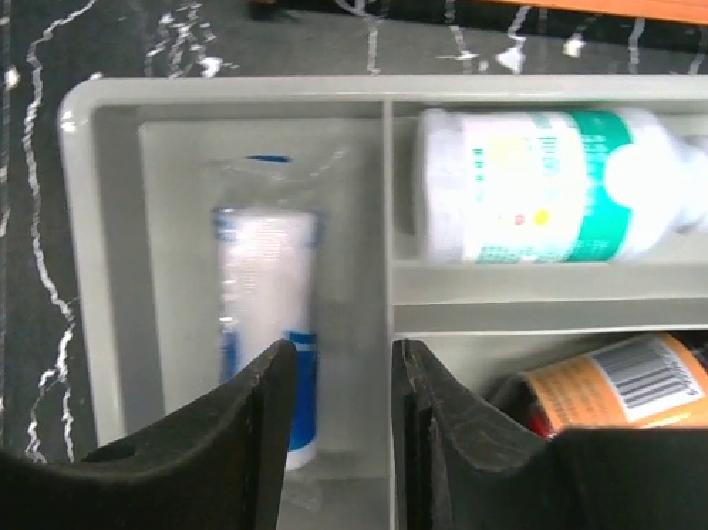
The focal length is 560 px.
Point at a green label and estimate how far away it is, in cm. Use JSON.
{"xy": [604, 132], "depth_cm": 14.6}
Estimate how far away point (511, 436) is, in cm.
8.0
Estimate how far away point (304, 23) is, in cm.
17.7
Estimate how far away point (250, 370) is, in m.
0.116
